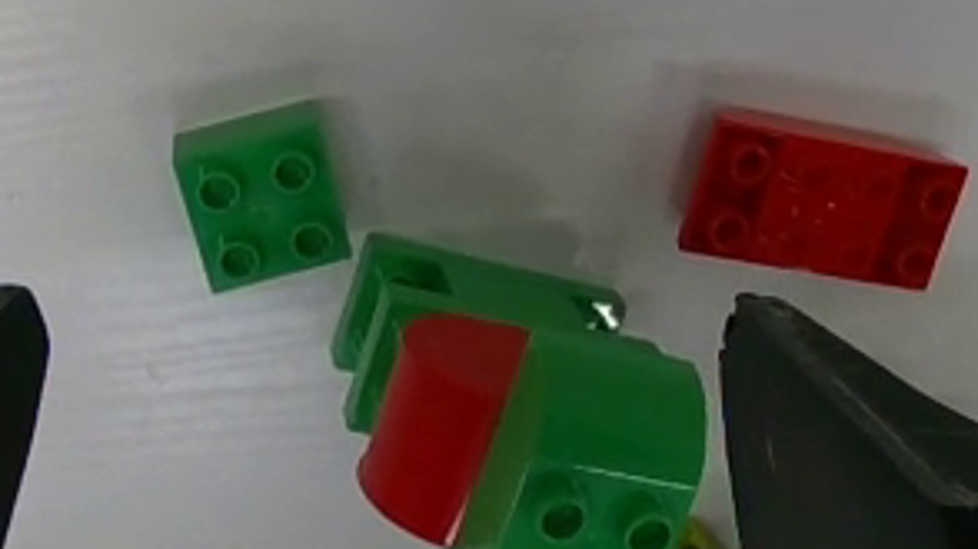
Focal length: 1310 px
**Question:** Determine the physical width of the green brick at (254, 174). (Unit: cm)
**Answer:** roughly 3.1 cm

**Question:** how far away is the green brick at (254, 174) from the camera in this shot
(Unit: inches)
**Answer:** Maybe 10.7 in.

